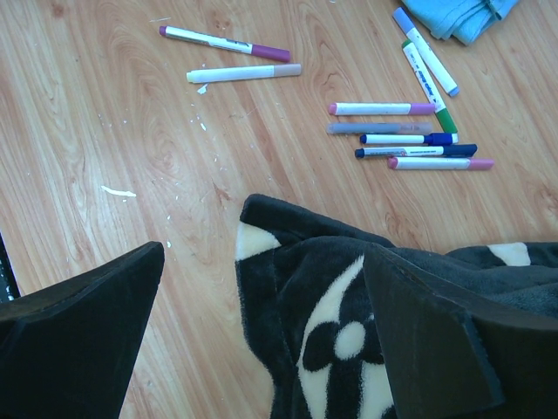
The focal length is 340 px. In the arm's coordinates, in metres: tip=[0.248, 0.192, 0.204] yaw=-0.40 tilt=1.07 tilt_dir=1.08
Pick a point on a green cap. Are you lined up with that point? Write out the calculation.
Green cap: at (445, 118)
Where the gripper would land if it went straight down: (239, 263)
Offset right in the picture: about 0.229 m
Offset up in the picture: about 0.163 m
Picture right, in the arm's axes = (cos(yaw), sin(yaw)) = (cos(-0.40), sin(-0.40)) = (0.921, -0.389)
Picture up, in the arm's axes = (-sin(yaw), cos(yaw)) = (0.389, 0.921)
Move = offset right * picture right + offset up * picture up = 0.229 * (0.921, -0.389) + 0.163 * (0.389, 0.921) = (0.274, 0.061) m
Goal = tip + move = (0.248, 0.192) + (0.274, 0.061) = (0.522, 0.253) m
Length of the move = sqrt(0.274^2 + 0.061^2) = 0.281 m
Lined up (within 0.02 m)? 0.281 >= 0.02, so no
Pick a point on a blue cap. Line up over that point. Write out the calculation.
Blue cap: at (466, 150)
Where the gripper would land if it went straight down: (239, 263)
Offset right in the picture: about 0.249 m
Offset up in the picture: about 0.125 m
Picture right, in the arm's axes = (cos(yaw), sin(yaw)) = (cos(-0.40), sin(-0.40)) = (0.921, -0.389)
Picture up, in the arm's axes = (-sin(yaw), cos(yaw)) = (0.389, 0.921)
Move = offset right * picture right + offset up * picture up = 0.249 * (0.921, -0.389) + 0.125 * (0.389, 0.921) = (0.278, 0.018) m
Goal = tip + move = (0.248, 0.192) + (0.278, 0.018) = (0.526, 0.210) m
Length of the move = sqrt(0.278^2 + 0.018^2) = 0.279 m
Lined up before the move (within 0.02 m)? 0.279 >= 0.02, so no
